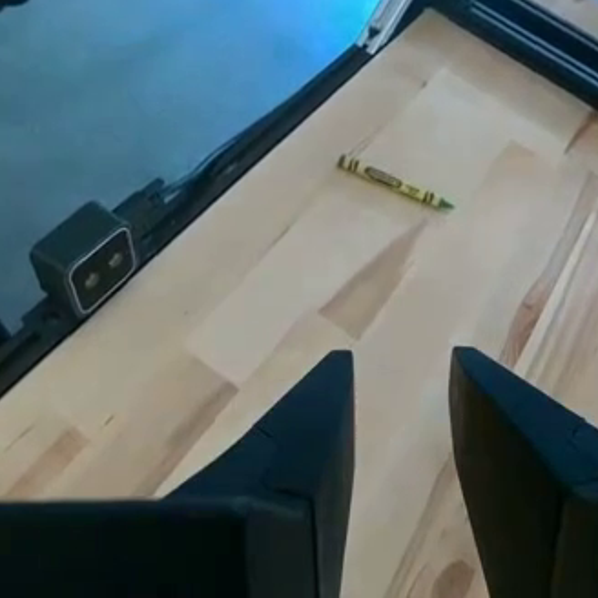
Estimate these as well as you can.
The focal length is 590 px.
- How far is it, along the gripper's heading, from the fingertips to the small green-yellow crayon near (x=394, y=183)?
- About 0.347 meters, forward only.
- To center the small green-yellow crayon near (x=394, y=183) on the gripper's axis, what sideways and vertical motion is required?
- It's 0.027 meters to the right and 0.039 meters down in the gripper's frame.
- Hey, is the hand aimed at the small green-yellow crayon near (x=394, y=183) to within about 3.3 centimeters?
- No
